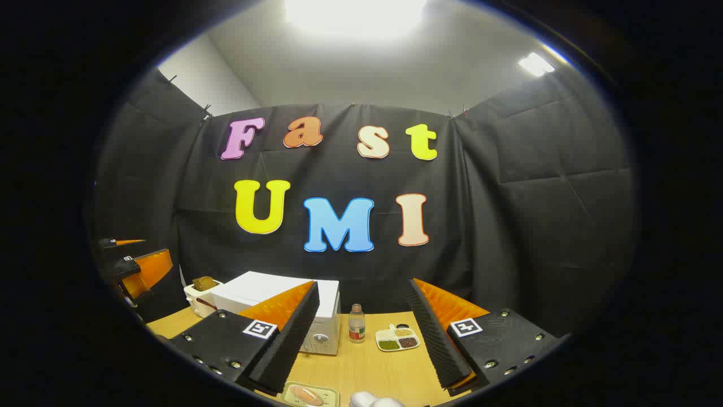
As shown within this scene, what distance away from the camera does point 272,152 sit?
883 mm

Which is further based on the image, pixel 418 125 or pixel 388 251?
pixel 418 125

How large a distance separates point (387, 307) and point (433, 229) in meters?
0.505

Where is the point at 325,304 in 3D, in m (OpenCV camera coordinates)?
(-0.108, 0.321, 0.450)

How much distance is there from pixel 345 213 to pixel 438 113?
3.817 ft

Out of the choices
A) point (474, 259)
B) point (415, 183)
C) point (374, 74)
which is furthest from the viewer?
point (374, 74)

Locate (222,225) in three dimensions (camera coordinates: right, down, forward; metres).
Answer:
(-0.759, 0.110, 0.764)

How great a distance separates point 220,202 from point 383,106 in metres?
1.246

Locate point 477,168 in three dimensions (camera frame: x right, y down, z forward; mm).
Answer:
(654, -249, 854)

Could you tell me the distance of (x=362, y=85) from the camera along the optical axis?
6.050 ft

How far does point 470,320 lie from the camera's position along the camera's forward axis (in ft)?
0.213

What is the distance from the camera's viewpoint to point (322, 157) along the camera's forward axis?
91.3 cm

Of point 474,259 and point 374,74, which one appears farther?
point 374,74

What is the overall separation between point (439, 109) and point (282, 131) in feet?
4.235

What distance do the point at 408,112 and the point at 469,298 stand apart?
4.494 ft

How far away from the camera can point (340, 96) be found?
207.4 centimetres

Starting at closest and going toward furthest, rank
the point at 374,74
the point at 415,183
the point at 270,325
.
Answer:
the point at 270,325 < the point at 415,183 < the point at 374,74

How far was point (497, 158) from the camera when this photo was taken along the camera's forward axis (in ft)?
2.337

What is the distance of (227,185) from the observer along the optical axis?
0.802 metres

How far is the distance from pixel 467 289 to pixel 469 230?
1.172 feet

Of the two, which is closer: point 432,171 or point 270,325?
point 270,325

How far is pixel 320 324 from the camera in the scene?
0.380m

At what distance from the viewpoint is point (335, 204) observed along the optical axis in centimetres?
86.4
